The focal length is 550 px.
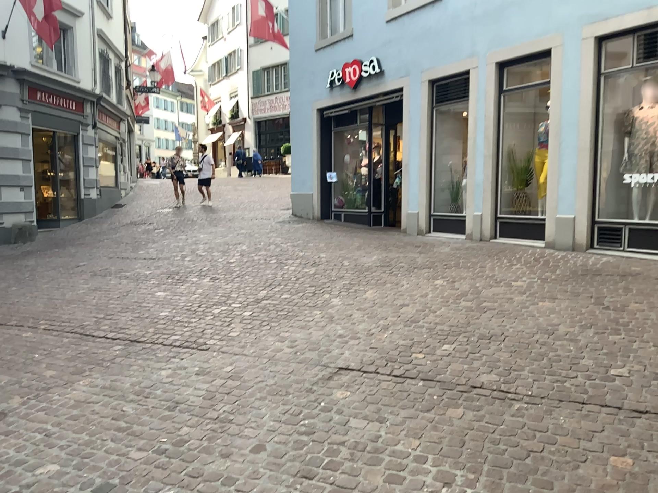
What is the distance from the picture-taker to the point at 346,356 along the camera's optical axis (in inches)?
157

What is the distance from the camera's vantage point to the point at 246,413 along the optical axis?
128 inches

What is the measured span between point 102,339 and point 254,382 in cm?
192

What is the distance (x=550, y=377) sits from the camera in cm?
338

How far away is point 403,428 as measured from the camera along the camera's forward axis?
2918mm

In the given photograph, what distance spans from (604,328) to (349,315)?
2.04 metres

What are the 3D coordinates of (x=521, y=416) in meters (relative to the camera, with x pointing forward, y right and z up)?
(2.95, 1.07, -0.91)

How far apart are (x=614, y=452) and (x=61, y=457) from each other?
2.76 metres

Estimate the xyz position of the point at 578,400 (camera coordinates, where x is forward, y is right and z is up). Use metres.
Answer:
(3.07, 1.43, -0.86)

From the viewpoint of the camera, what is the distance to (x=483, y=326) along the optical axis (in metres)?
4.39

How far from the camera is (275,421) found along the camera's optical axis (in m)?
3.12

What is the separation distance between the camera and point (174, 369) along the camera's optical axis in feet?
13.2

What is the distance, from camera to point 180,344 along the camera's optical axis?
4.56 metres

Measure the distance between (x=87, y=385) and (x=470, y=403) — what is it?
2.60m

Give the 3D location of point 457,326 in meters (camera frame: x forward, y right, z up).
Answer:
(4.44, 1.09, -0.64)

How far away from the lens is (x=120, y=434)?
3.10m
